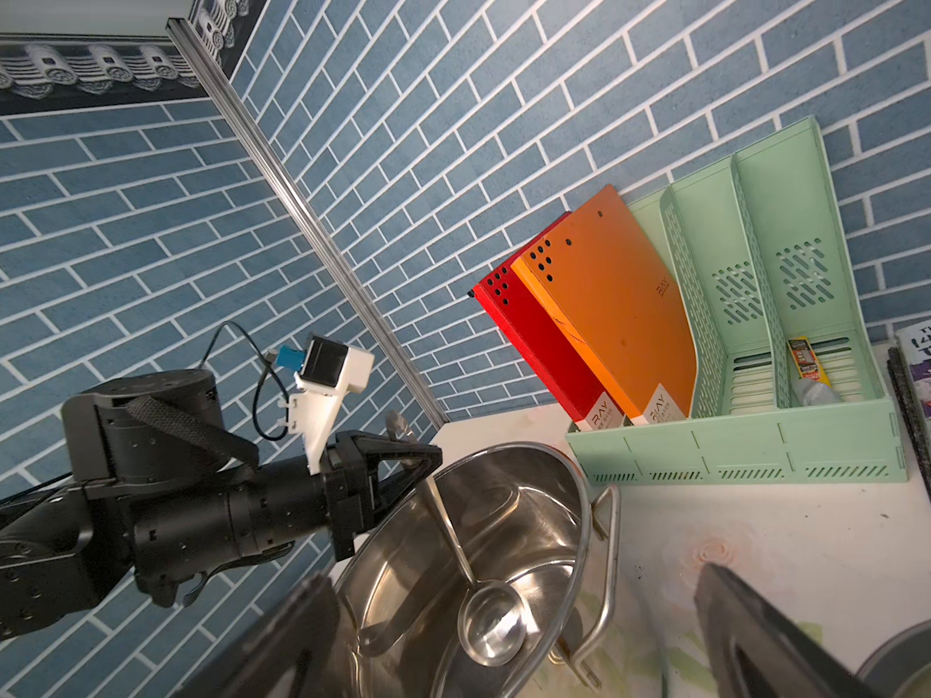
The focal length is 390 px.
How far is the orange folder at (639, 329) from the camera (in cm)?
47.3
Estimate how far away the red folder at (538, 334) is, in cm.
46.8
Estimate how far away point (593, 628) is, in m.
0.229
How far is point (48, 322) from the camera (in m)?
0.584
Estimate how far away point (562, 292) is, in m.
0.427
